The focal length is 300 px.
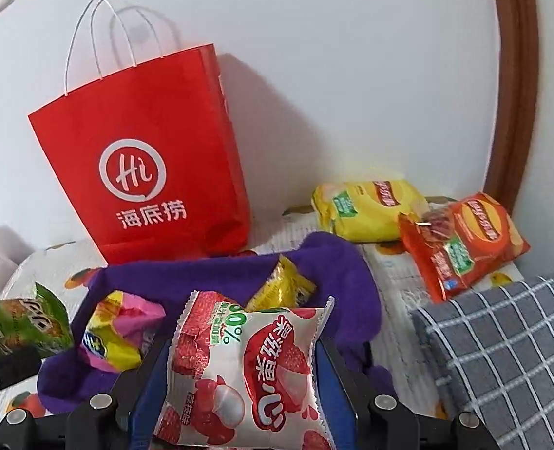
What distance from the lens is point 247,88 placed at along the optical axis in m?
0.384

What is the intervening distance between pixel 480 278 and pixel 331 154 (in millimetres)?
278

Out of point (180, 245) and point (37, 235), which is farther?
point (37, 235)

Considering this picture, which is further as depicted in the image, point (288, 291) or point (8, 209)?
point (8, 209)

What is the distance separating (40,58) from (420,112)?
0.583 m

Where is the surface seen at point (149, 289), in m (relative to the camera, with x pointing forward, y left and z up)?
(0.346, 0.159, -0.078)

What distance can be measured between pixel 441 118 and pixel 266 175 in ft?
1.013

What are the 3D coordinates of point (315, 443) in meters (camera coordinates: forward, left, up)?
(0.083, -0.016, -0.074)

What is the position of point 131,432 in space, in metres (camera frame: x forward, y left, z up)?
(0.055, 0.035, -0.051)

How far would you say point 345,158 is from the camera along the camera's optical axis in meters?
0.457

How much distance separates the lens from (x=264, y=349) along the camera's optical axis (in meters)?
0.097

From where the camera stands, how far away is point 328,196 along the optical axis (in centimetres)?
41.0

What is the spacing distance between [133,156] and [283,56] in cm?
23.3

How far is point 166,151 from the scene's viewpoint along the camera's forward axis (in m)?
0.307

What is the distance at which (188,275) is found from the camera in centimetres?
34.8

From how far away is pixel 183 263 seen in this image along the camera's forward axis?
1.146 feet

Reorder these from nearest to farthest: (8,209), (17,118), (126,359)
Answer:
1. (126,359)
2. (17,118)
3. (8,209)

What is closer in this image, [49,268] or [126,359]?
[126,359]

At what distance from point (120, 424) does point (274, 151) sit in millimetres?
420

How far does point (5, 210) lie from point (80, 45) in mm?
390

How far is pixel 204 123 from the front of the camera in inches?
11.65

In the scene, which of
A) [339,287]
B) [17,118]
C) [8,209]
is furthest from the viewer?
[8,209]

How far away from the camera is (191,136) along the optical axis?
11.88 inches
